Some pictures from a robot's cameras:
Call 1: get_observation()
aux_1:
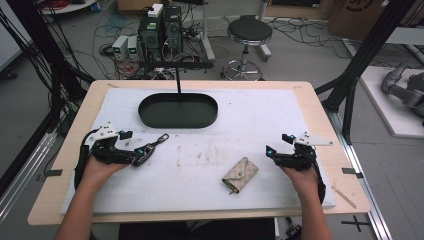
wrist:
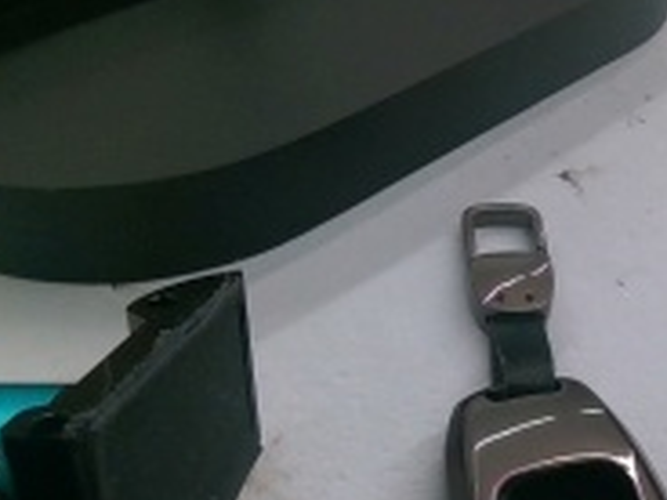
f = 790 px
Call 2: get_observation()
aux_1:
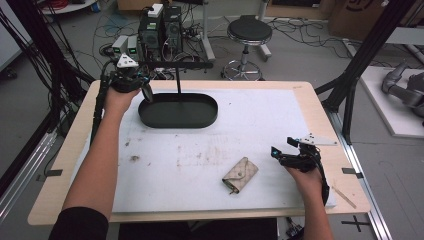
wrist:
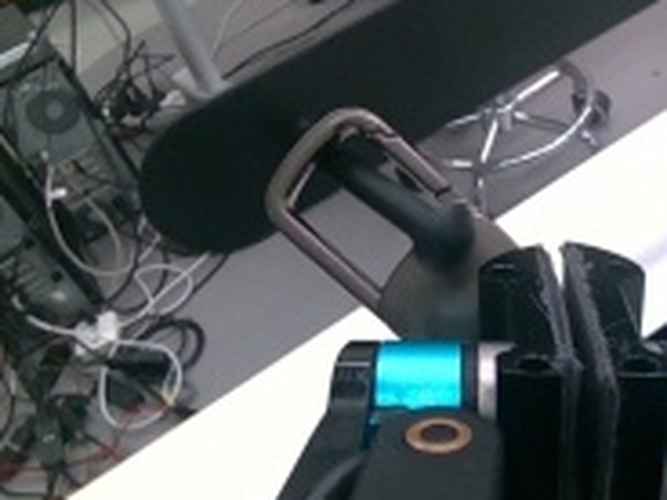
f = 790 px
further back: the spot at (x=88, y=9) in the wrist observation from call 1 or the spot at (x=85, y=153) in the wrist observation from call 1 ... The spot at (x=88, y=9) in the wrist observation from call 1.
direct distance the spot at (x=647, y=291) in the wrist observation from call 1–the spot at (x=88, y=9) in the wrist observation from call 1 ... 8.4 in.
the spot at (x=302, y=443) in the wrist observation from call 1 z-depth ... 6.5 in.
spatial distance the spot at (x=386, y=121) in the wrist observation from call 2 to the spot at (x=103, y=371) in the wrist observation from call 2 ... 50.8 in.
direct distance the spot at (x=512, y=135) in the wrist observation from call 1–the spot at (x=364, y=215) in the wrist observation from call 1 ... 2.3 in.
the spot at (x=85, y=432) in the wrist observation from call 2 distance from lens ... 50.7 in.
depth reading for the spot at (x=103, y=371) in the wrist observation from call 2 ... 53.2 in.
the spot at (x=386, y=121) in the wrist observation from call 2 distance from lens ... 5.3 in.
